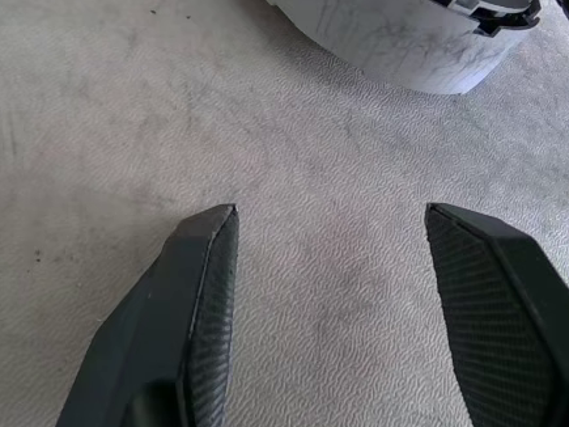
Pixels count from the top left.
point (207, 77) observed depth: 12 cm
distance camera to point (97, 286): 9 cm
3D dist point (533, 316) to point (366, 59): 9 cm
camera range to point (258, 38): 14 cm
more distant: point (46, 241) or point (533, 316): point (46, 241)
